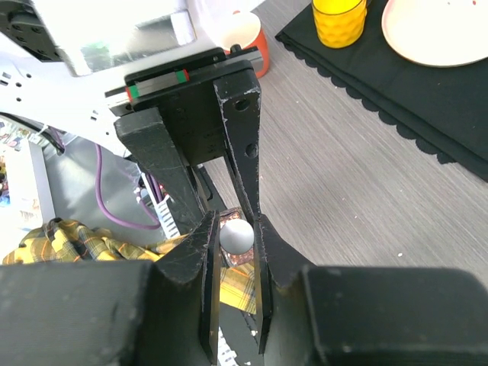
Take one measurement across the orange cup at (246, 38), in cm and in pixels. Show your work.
True size ~ 9.8 cm
Endpoints: (225, 22), (268, 55)
Size in the image = sqrt((268 - 225)**2 + (55 - 22)**2) = 54 px
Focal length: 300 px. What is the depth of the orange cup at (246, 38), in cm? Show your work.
Distance = focal length * true size / size in the image = 300 * 9.8 / 54 = 54.4 cm
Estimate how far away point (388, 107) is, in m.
0.490
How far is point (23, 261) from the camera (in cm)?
54.7
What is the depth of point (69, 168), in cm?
70.7
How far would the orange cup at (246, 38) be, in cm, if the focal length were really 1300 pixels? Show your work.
Distance = focal length * true size / size in the image = 1300 * 9.8 / 54 = 235.9 cm
